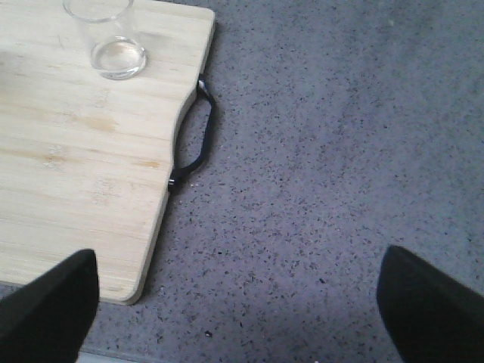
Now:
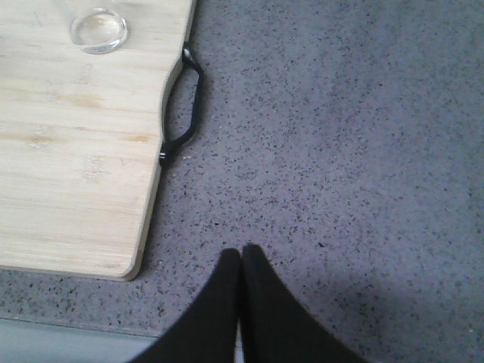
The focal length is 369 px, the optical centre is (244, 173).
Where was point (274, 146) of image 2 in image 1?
[280, 179]
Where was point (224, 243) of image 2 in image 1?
[226, 272]
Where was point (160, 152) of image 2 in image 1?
[170, 178]
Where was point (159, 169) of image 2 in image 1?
[167, 195]
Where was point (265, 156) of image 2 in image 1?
[271, 189]
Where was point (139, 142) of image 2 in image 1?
[150, 167]
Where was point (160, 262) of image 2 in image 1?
[162, 287]
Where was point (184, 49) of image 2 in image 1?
[199, 81]
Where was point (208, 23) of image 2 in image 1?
[223, 57]
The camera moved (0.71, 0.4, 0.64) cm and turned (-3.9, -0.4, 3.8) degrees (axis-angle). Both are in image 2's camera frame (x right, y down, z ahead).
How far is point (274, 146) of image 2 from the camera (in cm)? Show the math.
In image 1: (280, 179)
Lens distortion: small
With the camera's turn undone = (280, 179) rotated by (3.9, 0.4, -3.8) degrees = (282, 151)
Parallax in x = 282 - 274 = 8 px, too small to triangulate
Depth ~ 28.2 cm
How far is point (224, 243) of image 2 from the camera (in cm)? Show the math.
In image 1: (226, 272)
Lens distortion: small
With the camera's turn undone = (226, 272) rotated by (3.9, 0.4, -3.8) degrees = (235, 246)
Parallax in x = 235 - 224 = 11 px
Pixels from centre = 235 - 244 = -9 px
Depth = (focal length * move right - pixels from centre * move ahead) / parallax = (369 * 0.71 - (-9) * 0.64) / 11 = (261.99 - (-5.76)) / 11 = 267.75 / 11 = 24.3 cm
